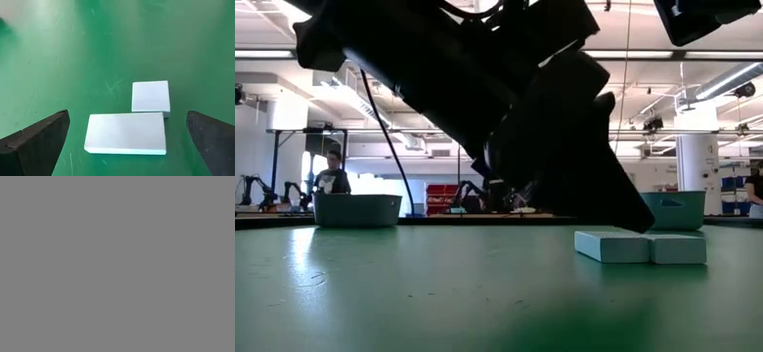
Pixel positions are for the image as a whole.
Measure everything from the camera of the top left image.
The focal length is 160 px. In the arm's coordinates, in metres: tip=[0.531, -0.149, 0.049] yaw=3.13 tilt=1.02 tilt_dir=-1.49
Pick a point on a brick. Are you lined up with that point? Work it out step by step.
Brick: at (125, 133)
Going straight down, the gripper lands at: (130, 122)
Offset right in the image ≈ -0.004 m
Offset up in the image ≈ -0.007 m
Image right, in the arm's axes = (cos(yaw), sin(yaw)) = (cos(3.13), sin(3.13)) = (-1.000, 0.012)
Image up, in the arm's axes = (-sin(yaw), cos(yaw)) = (-0.012, -1.000)
Move = offset right * image right + offset up * image up = -0.004 * (-1.000, 0.012) + (-0.007) * (-0.012, -1.000) = (0.004, 0.007) m
New position = tip + move = (0.531, -0.149) + (0.004, 0.007) = (0.535, -0.142) m
Length of the move = sqrt(0.004^2 + 0.007^2) = 0.008 m
Lined up (within 0.02 m)? 0.008 < 0.02, so yes
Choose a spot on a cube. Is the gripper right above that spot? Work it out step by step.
Cube: at (151, 96)
Going straight down, the gripper lands at: (130, 122)
Offset right in the image ≈ 0.018 m
Offset up in the image ≈ 0.021 m
Image right, in the arm's axes = (cos(yaw), sin(yaw)) = (cos(3.13), sin(3.13)) = (-1.000, 0.012)
Image up, in the arm's axes = (-sin(yaw), cos(yaw)) = (-0.012, -1.000)
Move = offset right * image right + offset up * image up = 0.018 * (-1.000, 0.012) + 0.021 * (-0.012, -1.000) = (-0.018, -0.021) m
New position = tip + move = (0.531, -0.149) + (-0.018, -0.021) = (0.513, -0.170) m
Length of the move = sqrt((-0.018)^2 + (-0.021)^2) = 0.028 m
Lined up (within 0.02 m)? 0.028 >= 0.02, so no
